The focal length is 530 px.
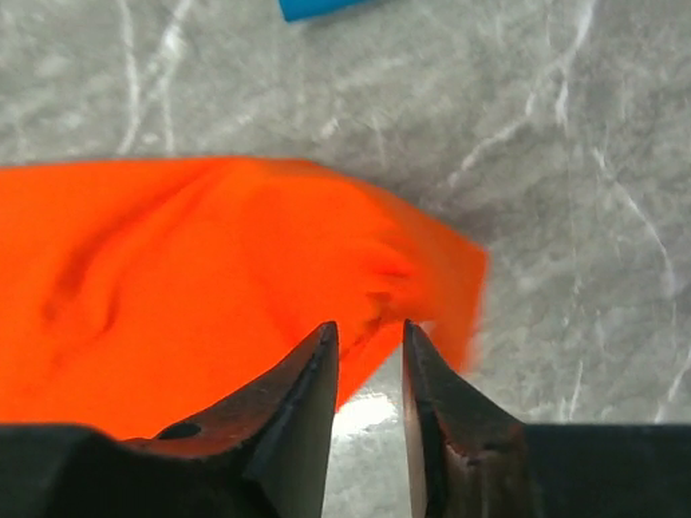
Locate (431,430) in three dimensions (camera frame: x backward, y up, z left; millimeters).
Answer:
(-76, -25, -13)

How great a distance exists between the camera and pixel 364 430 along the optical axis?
0.971 feet

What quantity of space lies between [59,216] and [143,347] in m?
0.092

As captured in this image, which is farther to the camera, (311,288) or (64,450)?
(311,288)

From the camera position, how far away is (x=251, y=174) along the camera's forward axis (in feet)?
0.937

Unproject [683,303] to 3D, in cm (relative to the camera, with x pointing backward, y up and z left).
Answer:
(-25.3, -2.2, -17.2)

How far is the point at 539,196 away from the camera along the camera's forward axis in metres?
0.266

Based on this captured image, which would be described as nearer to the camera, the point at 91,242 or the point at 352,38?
the point at 352,38

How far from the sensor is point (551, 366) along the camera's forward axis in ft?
0.887

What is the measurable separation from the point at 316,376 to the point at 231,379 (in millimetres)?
206

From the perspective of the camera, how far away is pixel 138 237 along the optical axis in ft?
1.012

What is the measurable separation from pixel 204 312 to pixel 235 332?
21mm

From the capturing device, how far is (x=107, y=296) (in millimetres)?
316

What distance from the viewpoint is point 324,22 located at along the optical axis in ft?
0.936

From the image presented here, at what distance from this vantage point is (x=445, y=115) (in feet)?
0.900

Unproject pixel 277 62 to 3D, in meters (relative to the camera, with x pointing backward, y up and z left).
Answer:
(-0.293, 0.107, 0.036)

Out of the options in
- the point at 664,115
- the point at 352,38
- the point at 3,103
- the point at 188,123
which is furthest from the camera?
the point at 3,103

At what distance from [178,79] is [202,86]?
0.050 ft

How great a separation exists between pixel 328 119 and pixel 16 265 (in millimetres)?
208

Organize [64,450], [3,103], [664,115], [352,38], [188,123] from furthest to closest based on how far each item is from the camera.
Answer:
[3,103]
[188,123]
[352,38]
[664,115]
[64,450]

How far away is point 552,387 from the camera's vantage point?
271 mm

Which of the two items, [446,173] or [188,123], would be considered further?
[188,123]

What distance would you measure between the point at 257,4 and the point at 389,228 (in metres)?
0.149
